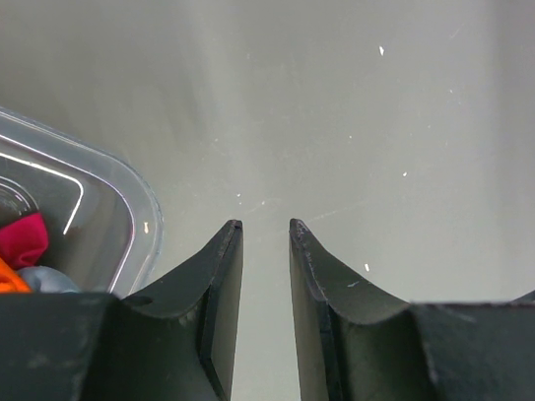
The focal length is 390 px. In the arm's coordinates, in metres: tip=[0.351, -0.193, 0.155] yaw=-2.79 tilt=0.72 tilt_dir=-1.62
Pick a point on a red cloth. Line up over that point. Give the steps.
Red cloth: at (22, 240)
Spot straight below the gripper: (205, 167)
Offset right in the image ≈ -0.119 m
Offset up in the image ≈ -0.037 m
Image right, in the arm's axes = (cos(yaw), sin(yaw)) = (cos(-2.79), sin(-2.79)) = (-0.939, -0.344)
Image up, in the arm's axes = (-sin(yaw), cos(yaw)) = (0.344, -0.939)
Move = offset right × image right + offset up × image up = -0.119 × (-0.939, -0.344) + (-0.037) × (0.344, -0.939) = (0.099, 0.076) m
Target = tip + move = (0.351, -0.193) + (0.099, 0.076) = (0.450, -0.117) m
Length of the move = √(0.099² + 0.076²) = 0.125 m
Already lined up (within 0.02 m)? 0.125 ≥ 0.02, so no
